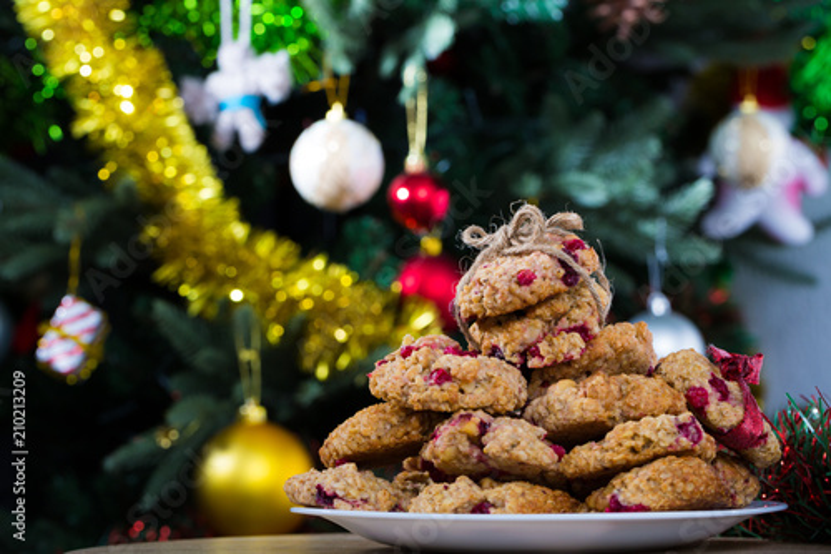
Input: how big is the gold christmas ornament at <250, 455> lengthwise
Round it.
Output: 0.15 m
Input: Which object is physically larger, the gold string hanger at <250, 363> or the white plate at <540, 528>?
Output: the white plate
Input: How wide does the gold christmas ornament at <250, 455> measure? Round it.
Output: 0.07 m
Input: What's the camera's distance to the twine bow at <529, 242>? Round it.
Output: 0.66 m
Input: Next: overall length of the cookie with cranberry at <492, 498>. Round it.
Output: 0.07 m
